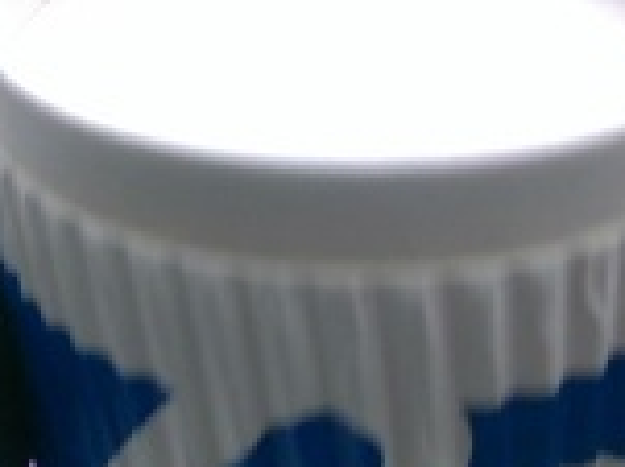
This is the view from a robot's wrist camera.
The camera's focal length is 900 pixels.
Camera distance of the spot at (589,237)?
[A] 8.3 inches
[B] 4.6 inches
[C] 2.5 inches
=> C
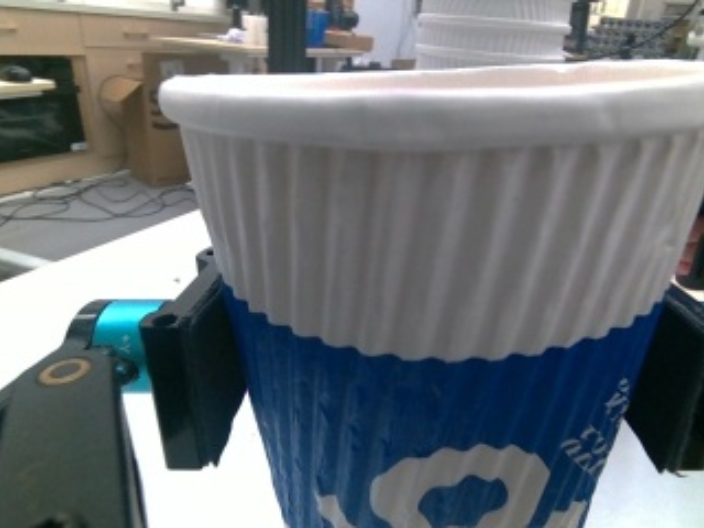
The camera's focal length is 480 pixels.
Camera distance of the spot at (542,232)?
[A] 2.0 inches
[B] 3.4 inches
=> A
